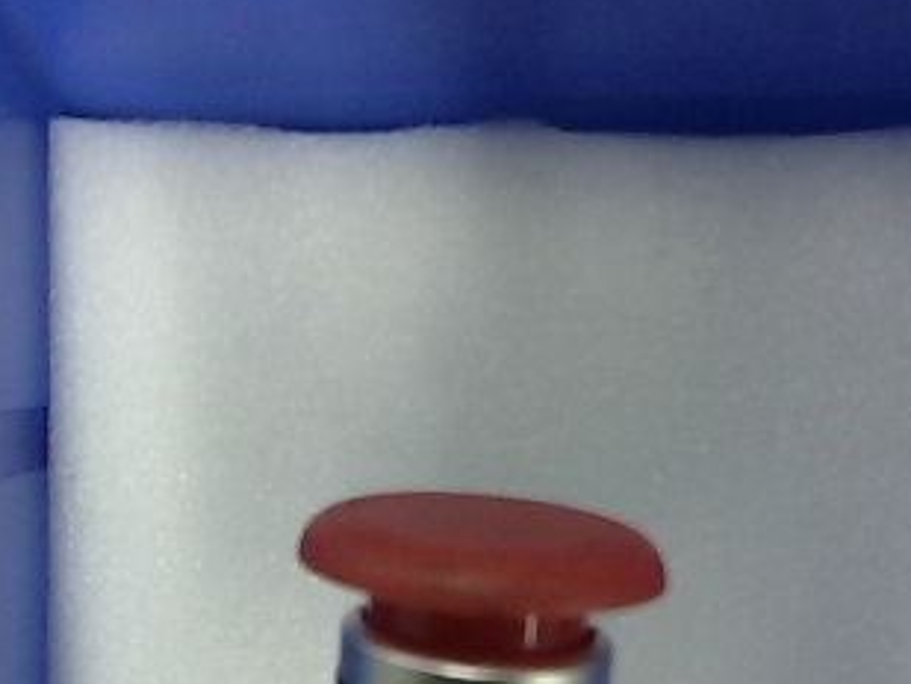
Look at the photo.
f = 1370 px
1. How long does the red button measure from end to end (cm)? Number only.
4.0
